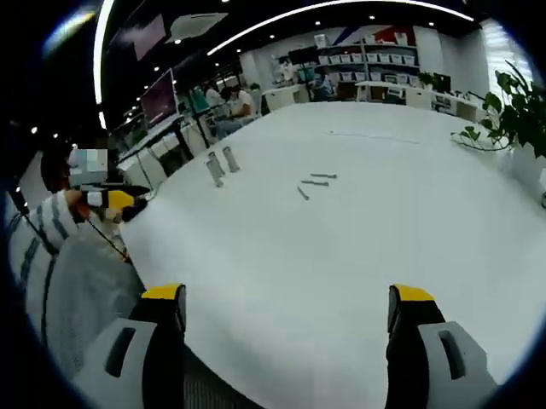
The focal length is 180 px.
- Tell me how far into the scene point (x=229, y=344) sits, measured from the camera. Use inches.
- 5.5 inches
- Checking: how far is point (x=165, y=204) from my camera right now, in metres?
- 0.403 metres
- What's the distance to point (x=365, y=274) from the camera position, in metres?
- 0.163 metres
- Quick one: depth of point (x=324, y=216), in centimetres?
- 23.8 centimetres
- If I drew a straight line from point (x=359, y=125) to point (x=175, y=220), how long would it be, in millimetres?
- 530 millimetres
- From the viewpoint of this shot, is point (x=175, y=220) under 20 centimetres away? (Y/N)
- N
